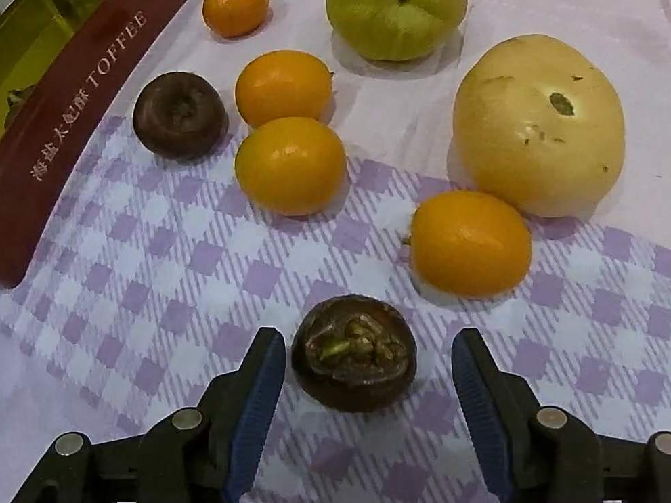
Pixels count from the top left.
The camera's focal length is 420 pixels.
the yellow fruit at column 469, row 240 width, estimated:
3.9 centimetres.
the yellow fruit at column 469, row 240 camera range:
12.2 centimetres.
